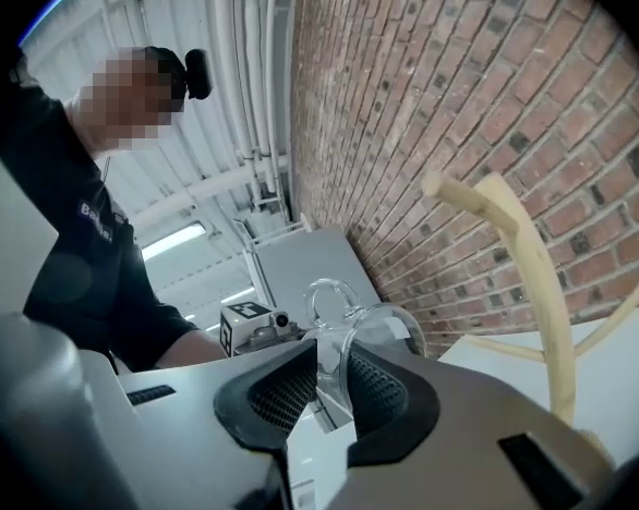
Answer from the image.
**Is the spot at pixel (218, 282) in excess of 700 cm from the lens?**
no

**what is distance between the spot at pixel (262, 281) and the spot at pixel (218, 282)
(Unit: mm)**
3836

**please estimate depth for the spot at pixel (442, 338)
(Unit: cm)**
55.0

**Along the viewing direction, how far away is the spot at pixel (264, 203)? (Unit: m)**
2.190

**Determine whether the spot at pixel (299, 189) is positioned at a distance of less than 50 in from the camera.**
no

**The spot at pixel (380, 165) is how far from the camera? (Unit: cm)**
57.2

